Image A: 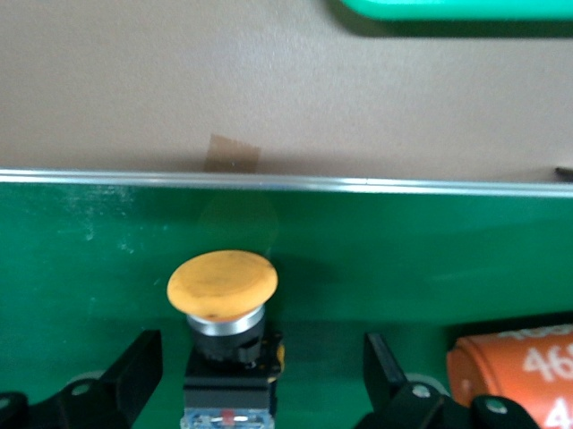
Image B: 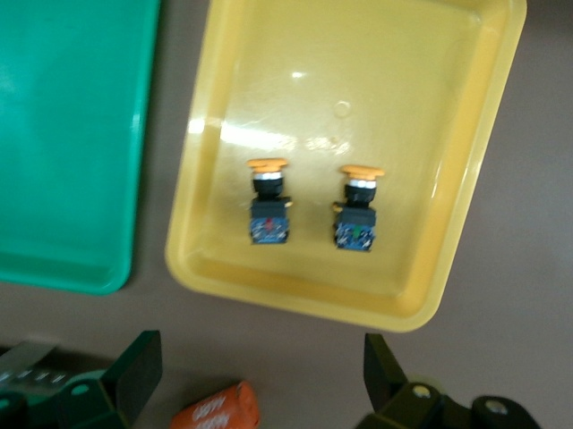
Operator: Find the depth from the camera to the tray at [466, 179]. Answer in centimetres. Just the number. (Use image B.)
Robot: 31.9
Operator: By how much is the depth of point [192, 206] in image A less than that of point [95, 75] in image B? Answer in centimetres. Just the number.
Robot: 19.0
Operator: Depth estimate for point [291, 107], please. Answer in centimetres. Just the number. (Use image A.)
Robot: 19.1
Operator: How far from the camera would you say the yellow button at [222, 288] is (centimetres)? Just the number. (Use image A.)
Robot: 13.2
